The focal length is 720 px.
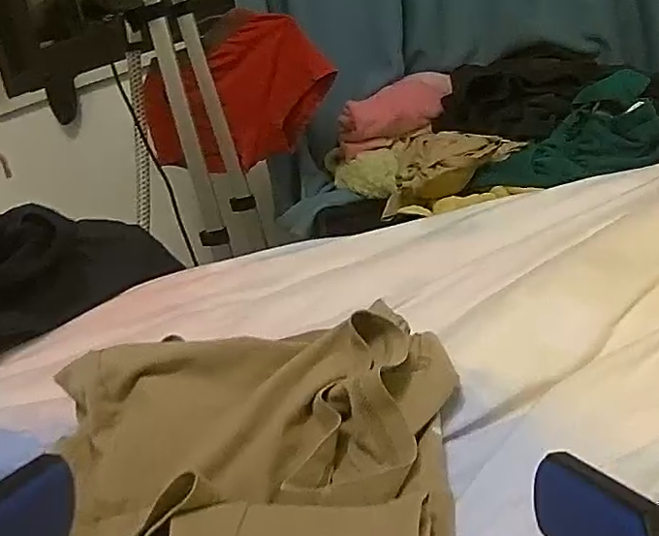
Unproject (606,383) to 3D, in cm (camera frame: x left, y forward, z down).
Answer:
(-16.9, 41.5, 6.9)

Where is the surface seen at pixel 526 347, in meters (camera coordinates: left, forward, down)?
(-0.129, 0.458, 0.051)

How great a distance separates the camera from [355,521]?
0.33 m

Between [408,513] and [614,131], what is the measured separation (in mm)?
1054

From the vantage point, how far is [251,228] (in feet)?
4.63

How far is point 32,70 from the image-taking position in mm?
1889

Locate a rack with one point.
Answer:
[187,114]

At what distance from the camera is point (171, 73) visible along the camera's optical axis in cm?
115.1

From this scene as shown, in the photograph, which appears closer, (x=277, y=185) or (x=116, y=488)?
(x=116, y=488)

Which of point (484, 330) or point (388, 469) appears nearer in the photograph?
point (388, 469)

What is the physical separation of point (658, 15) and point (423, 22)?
600mm

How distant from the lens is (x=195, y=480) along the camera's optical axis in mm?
344

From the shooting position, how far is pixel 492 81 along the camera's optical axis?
4.554 ft

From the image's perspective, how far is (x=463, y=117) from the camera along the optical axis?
4.578 feet

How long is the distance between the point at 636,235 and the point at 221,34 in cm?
98.4

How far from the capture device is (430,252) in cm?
62.6

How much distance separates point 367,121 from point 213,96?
1.067 ft

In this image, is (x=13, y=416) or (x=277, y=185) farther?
(x=277, y=185)
